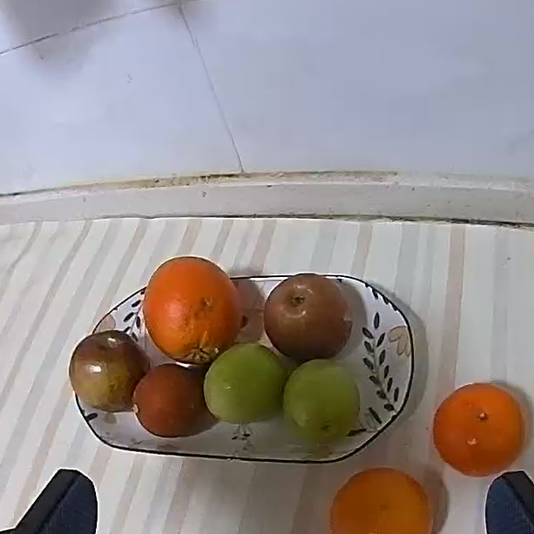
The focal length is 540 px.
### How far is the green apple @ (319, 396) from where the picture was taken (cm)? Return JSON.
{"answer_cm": 34.8}

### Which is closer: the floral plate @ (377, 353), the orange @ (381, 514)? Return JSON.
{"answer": "orange"}

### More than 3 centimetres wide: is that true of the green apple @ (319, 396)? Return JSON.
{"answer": true}

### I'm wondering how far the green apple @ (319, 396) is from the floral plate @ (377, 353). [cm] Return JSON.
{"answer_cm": 8.2}

